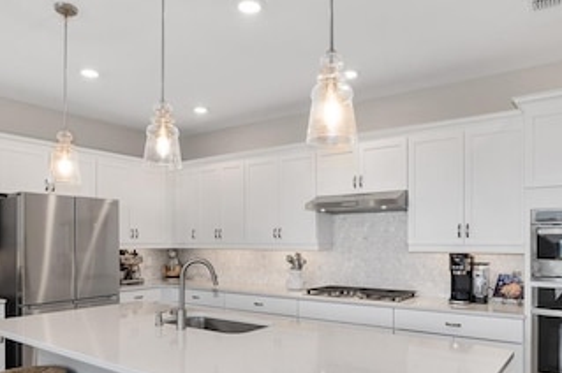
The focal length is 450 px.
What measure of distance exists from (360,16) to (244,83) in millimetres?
1479

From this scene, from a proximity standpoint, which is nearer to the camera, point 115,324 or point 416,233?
point 115,324

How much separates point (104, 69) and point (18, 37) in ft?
2.21

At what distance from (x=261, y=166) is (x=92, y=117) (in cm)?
205

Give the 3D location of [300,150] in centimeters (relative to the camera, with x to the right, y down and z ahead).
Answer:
(20, -32, 452)

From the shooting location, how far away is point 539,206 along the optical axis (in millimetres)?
3009

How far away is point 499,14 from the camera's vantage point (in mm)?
2883

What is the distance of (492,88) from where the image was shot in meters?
3.82

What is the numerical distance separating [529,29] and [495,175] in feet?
3.23

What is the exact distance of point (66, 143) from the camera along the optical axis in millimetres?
2869

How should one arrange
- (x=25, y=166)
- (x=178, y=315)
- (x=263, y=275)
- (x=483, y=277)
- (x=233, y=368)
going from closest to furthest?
1. (x=233, y=368)
2. (x=178, y=315)
3. (x=483, y=277)
4. (x=25, y=166)
5. (x=263, y=275)

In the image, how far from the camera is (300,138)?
5068 millimetres

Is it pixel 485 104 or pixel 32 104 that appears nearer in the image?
pixel 485 104

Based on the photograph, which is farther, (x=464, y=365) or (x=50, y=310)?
(x=50, y=310)

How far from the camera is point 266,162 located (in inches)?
189

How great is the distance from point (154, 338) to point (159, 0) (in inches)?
75.1

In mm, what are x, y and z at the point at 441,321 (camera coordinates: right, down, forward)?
(1197, 1014, 3224)

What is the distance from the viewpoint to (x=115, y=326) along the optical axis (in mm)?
2425

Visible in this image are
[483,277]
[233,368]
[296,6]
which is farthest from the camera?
[483,277]

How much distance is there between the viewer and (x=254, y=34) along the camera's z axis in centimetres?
321

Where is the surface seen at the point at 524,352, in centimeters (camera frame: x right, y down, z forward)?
(165, 114, 289)

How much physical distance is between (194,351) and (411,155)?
103 inches

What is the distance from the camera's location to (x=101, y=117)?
5.32 meters
